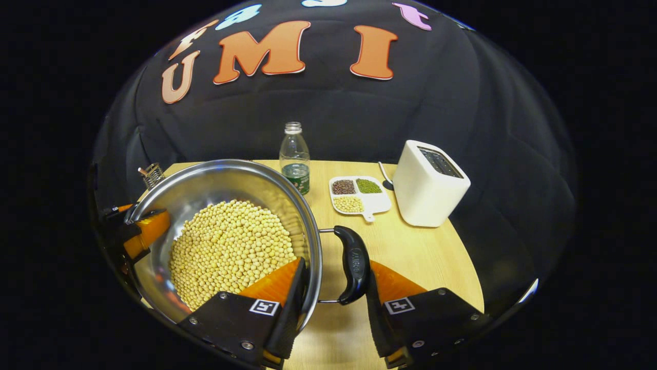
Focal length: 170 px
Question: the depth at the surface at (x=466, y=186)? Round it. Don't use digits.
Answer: Twenty-six centimetres

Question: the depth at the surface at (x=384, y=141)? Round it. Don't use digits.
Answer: Sixty-four centimetres

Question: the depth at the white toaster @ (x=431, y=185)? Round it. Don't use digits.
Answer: Twenty-nine centimetres

